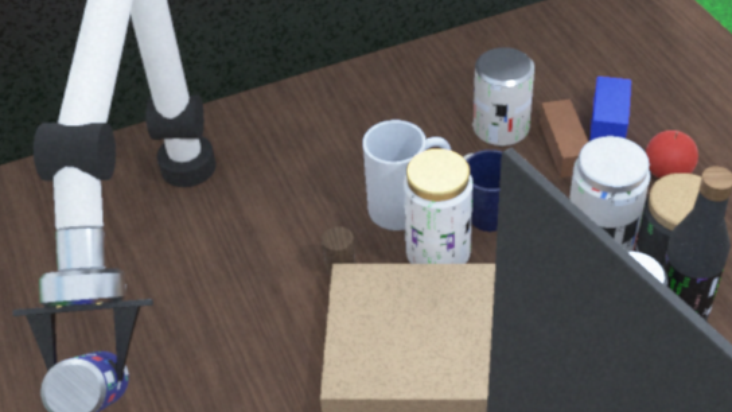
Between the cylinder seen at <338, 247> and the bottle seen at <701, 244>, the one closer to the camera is the bottle.
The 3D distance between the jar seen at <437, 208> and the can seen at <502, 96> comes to 23.3 centimeters.
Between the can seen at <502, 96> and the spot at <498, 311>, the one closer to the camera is the spot at <498, 311>.
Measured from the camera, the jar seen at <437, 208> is 109.5 centimeters away.
